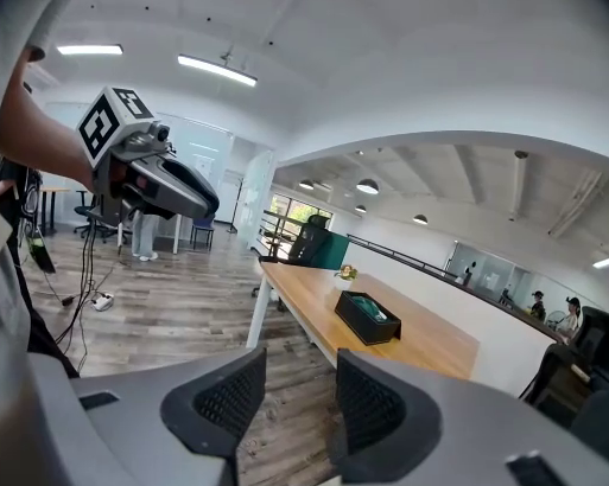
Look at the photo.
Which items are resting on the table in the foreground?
A dark box and a small potted plant are resting on the table.
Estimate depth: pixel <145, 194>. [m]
About 0.15 m
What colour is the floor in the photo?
The floor is a greyish brown.
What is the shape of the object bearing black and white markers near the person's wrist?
The object bearing the markers is cube-shaped.
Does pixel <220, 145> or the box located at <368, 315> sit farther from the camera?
Pixel <220, 145>
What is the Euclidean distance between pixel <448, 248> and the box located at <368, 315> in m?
About 6.98 m
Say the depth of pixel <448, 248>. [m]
About 5.44 m
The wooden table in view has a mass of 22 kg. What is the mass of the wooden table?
The wooden table has a mass of 22 kg.
